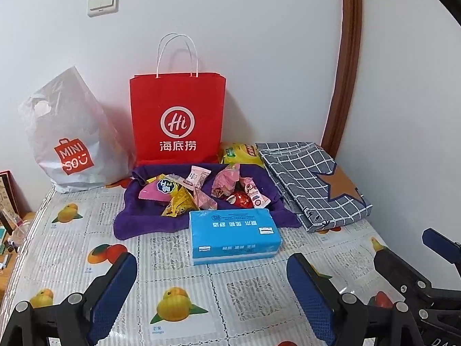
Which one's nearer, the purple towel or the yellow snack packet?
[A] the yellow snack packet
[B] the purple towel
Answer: B
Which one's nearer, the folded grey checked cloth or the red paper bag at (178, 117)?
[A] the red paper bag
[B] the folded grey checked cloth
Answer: A
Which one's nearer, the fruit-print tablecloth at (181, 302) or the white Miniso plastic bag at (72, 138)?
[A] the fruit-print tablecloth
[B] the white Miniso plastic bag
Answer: A
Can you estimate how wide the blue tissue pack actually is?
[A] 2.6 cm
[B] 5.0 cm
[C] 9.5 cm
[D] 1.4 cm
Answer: C
